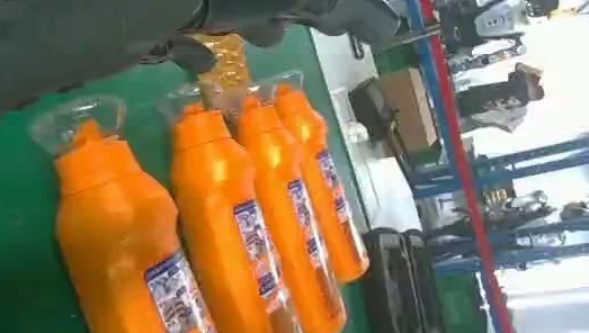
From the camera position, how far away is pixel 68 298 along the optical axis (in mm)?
305

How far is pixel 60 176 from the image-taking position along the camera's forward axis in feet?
0.968

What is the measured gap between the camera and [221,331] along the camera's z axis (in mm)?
394

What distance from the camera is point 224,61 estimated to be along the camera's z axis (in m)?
0.542

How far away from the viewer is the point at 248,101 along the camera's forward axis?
0.516 m

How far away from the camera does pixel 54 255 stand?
304 mm

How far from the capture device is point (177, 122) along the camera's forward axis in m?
0.432
